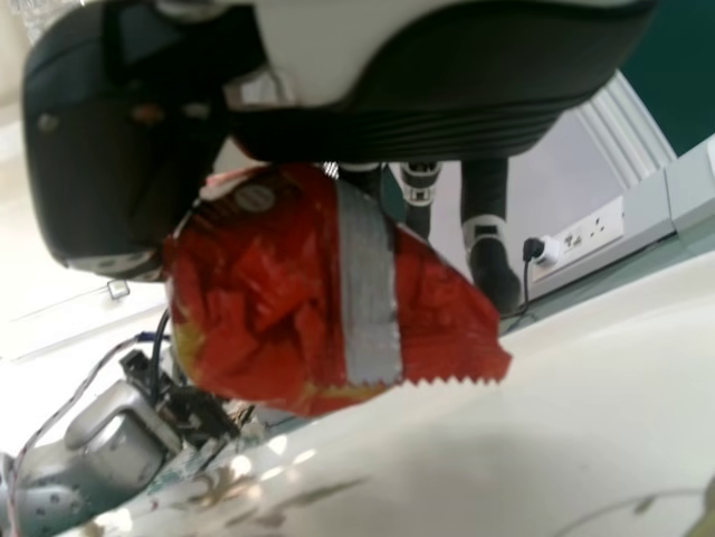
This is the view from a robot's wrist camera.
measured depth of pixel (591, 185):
716 mm
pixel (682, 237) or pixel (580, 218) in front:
Pixel (682, 237)
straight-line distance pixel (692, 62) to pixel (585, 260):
361 mm
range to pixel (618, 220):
620 mm
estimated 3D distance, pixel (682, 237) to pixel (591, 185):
243 mm
